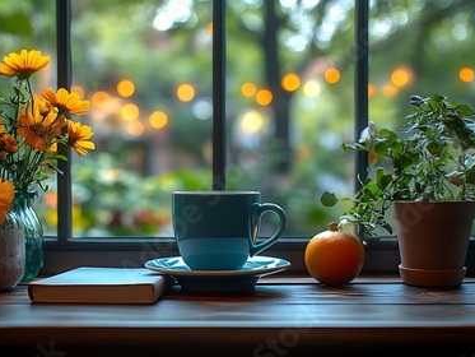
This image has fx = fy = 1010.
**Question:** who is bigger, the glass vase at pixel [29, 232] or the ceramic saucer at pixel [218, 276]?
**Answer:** The ceramic saucer.

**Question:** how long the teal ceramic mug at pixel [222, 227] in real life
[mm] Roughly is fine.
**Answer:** 124 mm.

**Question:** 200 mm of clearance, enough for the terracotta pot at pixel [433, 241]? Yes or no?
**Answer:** Yes.

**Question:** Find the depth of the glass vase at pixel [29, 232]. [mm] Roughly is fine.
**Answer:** 1159 mm.

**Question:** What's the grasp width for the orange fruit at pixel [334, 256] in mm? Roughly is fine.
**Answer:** 67 mm.

